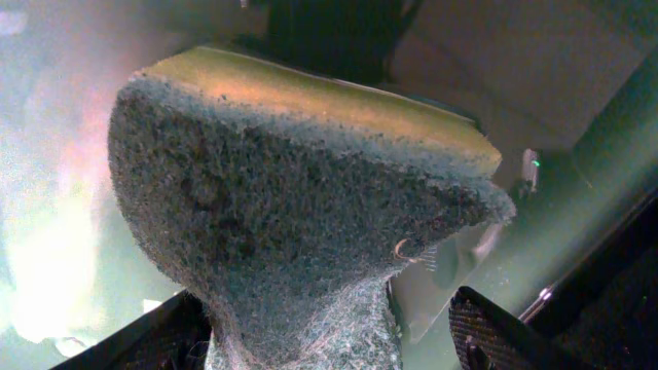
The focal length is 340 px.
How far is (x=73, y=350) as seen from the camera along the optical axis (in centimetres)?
12.2

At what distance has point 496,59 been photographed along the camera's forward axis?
75mm

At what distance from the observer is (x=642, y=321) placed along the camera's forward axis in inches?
3.75

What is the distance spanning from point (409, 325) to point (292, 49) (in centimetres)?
10.2

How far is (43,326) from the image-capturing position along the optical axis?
0.376 ft

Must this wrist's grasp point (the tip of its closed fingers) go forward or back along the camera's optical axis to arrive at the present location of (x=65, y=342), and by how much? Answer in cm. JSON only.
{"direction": "forward", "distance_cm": 2.4}

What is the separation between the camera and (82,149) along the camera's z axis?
82mm

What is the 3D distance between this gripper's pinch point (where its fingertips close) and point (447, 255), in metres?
0.04

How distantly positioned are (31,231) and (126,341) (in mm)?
60

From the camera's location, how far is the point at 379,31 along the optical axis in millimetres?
71

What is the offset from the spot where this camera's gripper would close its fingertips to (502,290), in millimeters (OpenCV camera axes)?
(59, 1, 17)

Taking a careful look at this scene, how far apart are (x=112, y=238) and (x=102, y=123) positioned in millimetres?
36

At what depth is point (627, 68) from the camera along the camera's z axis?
77mm

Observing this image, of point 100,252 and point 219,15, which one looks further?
point 100,252

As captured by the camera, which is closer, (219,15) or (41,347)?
(219,15)

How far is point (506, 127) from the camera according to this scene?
83 millimetres

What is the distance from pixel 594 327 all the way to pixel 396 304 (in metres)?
0.06

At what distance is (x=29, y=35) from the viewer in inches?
2.71

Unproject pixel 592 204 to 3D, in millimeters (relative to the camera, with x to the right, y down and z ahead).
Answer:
(75, 5, 95)

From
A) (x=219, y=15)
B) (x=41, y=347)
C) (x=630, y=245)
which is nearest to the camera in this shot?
(x=219, y=15)

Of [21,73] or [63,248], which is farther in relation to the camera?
[63,248]

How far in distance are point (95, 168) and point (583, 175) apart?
0.13 meters

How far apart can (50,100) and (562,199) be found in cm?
13.5

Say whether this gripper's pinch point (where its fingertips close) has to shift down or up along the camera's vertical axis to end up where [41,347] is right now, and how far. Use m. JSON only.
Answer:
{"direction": "down", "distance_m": 0.025}

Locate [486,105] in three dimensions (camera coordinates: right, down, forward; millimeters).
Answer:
(38, -20, 80)

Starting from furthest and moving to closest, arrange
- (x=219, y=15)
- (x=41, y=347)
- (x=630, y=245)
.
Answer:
1. (x=41, y=347)
2. (x=630, y=245)
3. (x=219, y=15)

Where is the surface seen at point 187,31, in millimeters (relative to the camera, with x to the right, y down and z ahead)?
(-30, -33, 70)
